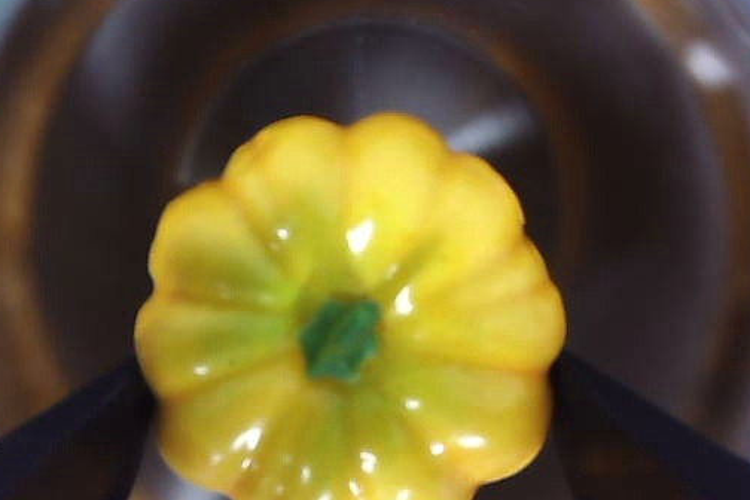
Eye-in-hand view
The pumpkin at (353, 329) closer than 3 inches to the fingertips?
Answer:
yes
